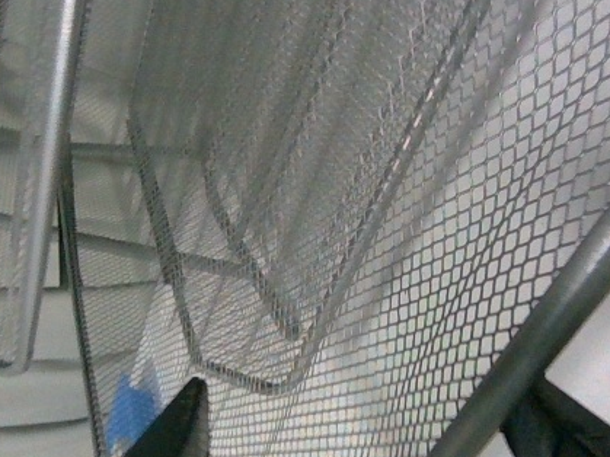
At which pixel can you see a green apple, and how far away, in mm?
I can't tell, because I don't see any green apple.

